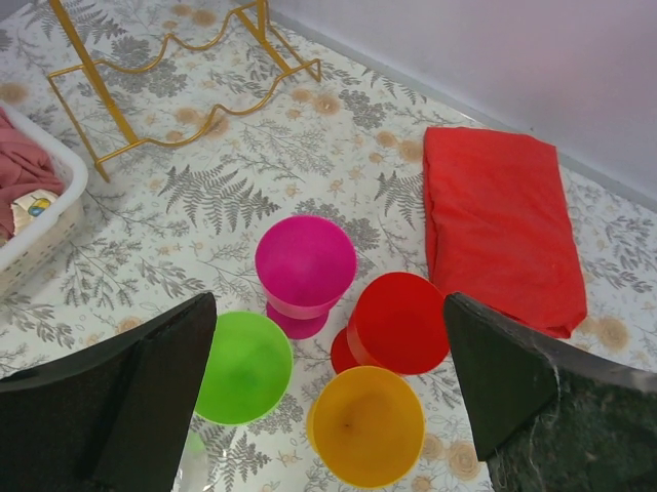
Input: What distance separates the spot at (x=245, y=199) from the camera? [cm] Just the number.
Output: 53.3
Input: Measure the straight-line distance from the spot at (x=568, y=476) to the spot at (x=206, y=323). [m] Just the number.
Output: 0.110
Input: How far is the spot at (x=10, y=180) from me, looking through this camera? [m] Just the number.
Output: 0.400
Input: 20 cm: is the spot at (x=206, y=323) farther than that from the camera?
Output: No
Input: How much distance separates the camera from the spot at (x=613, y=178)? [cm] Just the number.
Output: 63.5
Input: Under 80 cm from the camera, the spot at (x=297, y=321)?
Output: Yes
